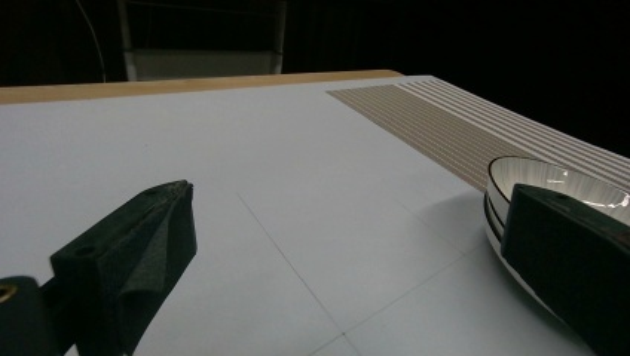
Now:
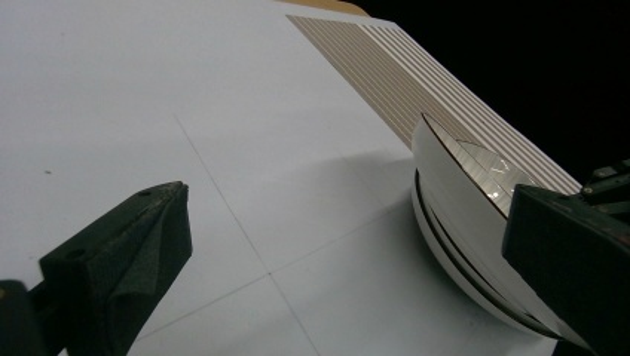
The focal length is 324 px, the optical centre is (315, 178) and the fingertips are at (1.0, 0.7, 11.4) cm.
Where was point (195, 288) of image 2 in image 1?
[269, 355]
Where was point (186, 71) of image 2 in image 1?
[244, 155]
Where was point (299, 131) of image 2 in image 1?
[355, 189]
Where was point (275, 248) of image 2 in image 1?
[346, 306]
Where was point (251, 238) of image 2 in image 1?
[320, 297]
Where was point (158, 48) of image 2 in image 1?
[220, 140]
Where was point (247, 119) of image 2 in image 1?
[303, 186]
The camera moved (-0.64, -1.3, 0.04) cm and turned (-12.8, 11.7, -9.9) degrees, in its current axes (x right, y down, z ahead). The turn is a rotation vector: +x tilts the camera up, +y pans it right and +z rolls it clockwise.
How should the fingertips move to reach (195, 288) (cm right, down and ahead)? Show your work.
Same point in image 1: (269, 355)
Lens distortion: small
Corrected for the turn = (269, 355) rotated by (12.8, -11.7, 9.9) degrees = (182, 262)
Disparity in y = 262 − 288 = -26 px
Pixels from centre = 262 − 178 = 84 px
Depth = (focal length × move down − pixels from centre × move ahead) ÷ disparity = (324 × (-1.3) − 84 × 0.04) ÷ (-26) = (-421.2 − 3.36) ÷ (-26) = -424.56 ÷ (-26) = 16.3 cm
Right of the camera = (x − centre x) × depth ÷ focal length = (195 − 315) × 16.3 ÷ 324 = -6.0 cm
Down from the camera = (y − centre y) × depth ÷ focal length = (288 − 178) × 16.3 ÷ 324 = 5.5 cm
Offset = (right, down, depth) − fingertips = (-6.0, 5.5, 16.3) − (1.0, 0.7, 11.4) = (-7.0, 4.8, 4.9) cm
If I closed now, would that point be between the fingertips? no
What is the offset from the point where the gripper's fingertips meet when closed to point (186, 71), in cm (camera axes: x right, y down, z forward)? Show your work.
Same point in image 1: (244, 155)
Lens distortion: small
Corrected for the turn = (244, 155) rotated by (12.8, -11.7, 9.9) degrees = (177, 56)
Disparity in y = 56 − 71 = -15 px
Pixels from centre = 56 − 178 = -122 px
Depth = (focal length × move down − pixels from centre × move ahead) ÷ disparity = (324 × (-1.3) − (-122) × 0.04) ÷ (-15) = (-421.2 − (-4.88)) ÷ (-15) = -416.32 ÷ (-15) = 27.8 cm
Right of the camera = (x − centre x) × depth ÷ focal length = (186 − 315) × 27.8 ÷ 324 = -11.1 cm
Down from the camera = (y − centre y) × depth ÷ focal length = (71 − 178) × 27.8 ÷ 324 = -9.2 cm
Offset = (right, down, depth) − fingertips = (-11.1, -9.2, 27.8) − (1.0, 0.7, 11.4) = (-12.1, -9.9, 16.4) cm
If I closed now, would that point be between the fingertips? no
